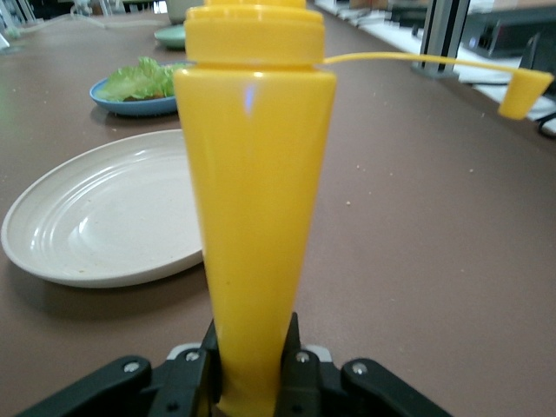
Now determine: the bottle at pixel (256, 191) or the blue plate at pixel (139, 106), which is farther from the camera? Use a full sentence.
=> Of the bottle at pixel (256, 191) and the blue plate at pixel (139, 106), the camera is farther from the blue plate.
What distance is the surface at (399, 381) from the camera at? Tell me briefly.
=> The depth of the surface at (399, 381) is 10.3 cm.
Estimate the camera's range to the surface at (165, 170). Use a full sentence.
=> From the lens, the surface at (165, 170) is about 31.4 cm away.
